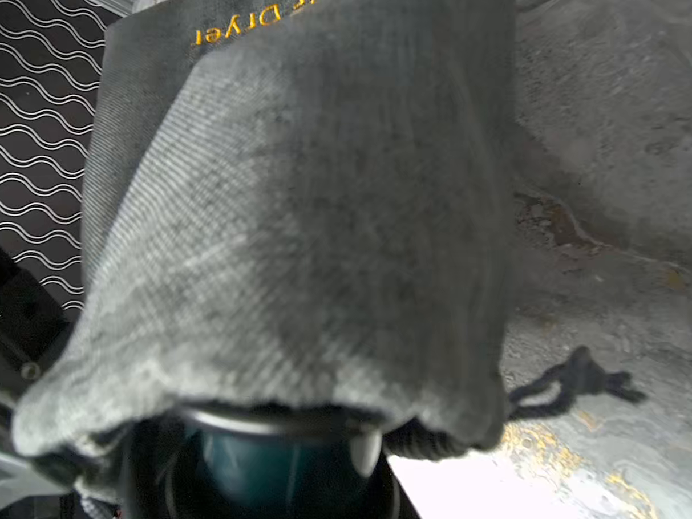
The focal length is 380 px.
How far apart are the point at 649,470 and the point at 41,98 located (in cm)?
88.1

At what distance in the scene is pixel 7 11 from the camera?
1.900 feet

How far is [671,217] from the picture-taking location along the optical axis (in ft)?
0.562

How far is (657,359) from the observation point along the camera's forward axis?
17.0cm

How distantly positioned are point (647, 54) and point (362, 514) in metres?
0.206

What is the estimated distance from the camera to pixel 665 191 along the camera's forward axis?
17.3cm

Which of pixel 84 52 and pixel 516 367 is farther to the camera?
pixel 84 52

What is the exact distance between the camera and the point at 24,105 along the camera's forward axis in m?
0.599

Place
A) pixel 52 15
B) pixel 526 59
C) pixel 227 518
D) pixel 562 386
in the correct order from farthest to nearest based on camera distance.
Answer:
1. pixel 52 15
2. pixel 526 59
3. pixel 562 386
4. pixel 227 518

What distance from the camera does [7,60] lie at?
22.84 inches

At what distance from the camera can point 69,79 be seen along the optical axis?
65.2cm

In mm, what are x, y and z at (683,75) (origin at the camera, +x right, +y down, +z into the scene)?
(131, -68, 174)

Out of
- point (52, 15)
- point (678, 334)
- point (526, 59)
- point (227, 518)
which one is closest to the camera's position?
point (227, 518)

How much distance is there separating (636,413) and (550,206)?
8.6 cm

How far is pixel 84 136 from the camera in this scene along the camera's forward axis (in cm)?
67.2

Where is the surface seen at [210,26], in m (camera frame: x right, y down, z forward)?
(-0.077, -0.122, 0.204)

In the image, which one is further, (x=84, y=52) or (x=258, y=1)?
(x=84, y=52)

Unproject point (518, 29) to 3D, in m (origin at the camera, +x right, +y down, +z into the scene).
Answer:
(0.087, -0.112, 0.215)

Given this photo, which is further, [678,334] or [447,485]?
[447,485]

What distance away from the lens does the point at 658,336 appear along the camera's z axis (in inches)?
6.70

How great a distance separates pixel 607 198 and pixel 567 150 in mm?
27

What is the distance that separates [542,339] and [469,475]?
0.247ft

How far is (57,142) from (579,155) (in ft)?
2.622
